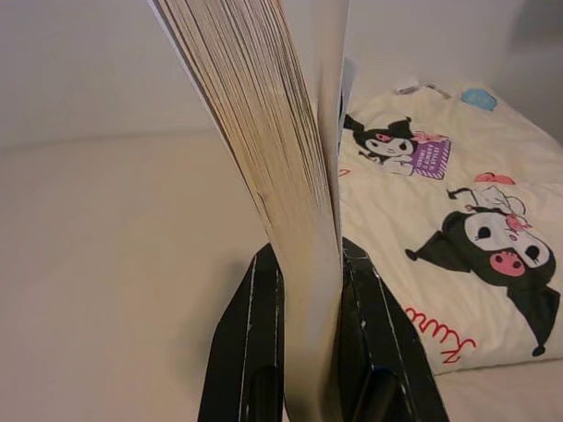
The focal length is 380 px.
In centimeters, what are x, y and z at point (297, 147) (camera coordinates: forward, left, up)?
(7.2, -0.3, 1.2)

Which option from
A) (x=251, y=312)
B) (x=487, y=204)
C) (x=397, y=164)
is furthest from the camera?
(x=397, y=164)

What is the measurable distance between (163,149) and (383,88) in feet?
1.827

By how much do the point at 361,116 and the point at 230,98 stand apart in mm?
876

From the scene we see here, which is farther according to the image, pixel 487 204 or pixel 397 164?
pixel 397 164

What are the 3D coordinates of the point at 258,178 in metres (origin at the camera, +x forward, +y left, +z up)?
(0.071, 0.004, 0.006)

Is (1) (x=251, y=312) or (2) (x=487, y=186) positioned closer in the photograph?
(1) (x=251, y=312)

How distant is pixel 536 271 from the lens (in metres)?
0.526

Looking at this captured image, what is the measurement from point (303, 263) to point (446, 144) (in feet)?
2.860

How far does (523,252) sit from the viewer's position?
0.543 meters

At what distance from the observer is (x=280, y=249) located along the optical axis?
7.4cm

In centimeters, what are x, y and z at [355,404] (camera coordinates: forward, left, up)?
(6.8, -1.3, -3.5)

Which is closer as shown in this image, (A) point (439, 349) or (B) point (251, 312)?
(B) point (251, 312)

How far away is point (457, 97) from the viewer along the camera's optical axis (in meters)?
0.955

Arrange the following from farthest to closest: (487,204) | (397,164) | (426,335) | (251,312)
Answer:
(397,164), (487,204), (426,335), (251,312)

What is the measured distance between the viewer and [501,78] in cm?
100.5

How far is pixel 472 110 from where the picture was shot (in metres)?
0.927

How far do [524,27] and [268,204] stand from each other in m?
1.122

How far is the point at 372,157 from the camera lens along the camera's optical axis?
2.685 ft

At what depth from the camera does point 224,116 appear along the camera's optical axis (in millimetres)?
70

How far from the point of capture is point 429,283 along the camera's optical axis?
0.509 metres

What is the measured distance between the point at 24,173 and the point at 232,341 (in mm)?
930

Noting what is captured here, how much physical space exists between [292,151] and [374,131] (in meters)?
0.854
